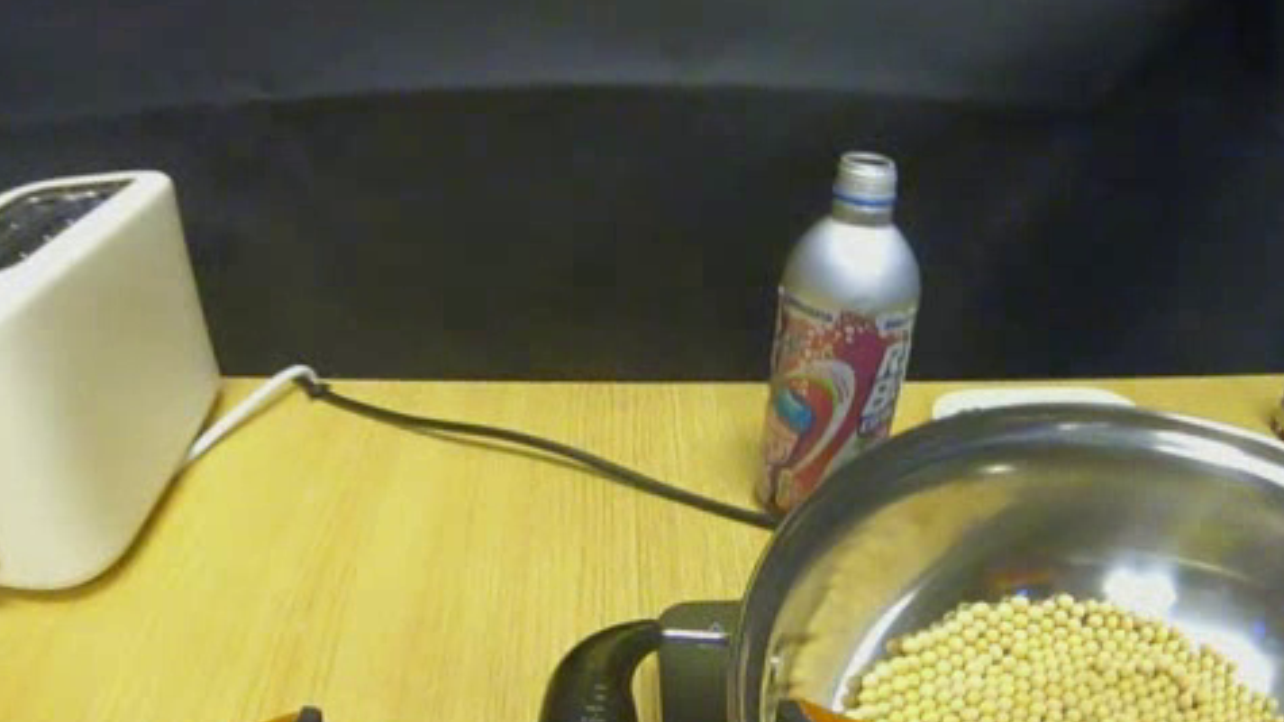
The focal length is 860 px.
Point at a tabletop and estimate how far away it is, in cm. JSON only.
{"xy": [358, 596], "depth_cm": 34.3}
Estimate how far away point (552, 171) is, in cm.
55.2
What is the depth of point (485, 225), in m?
0.567
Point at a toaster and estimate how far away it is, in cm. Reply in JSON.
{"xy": [20, 379], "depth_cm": 28.6}
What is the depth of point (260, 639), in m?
0.318
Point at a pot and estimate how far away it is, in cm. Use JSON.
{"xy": [1142, 650], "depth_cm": 22.8}
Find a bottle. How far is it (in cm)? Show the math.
Position in the image: (839, 339)
Opposite edges: (773, 326), (913, 344)
Size in pixels = √((913 - 773)² + (344 - 326)²) = 141 px
Real size ≈ 5.8 cm
Depth = focal length · real size / size in pixels = 860 · 5.8 / 141 = 35.4 cm
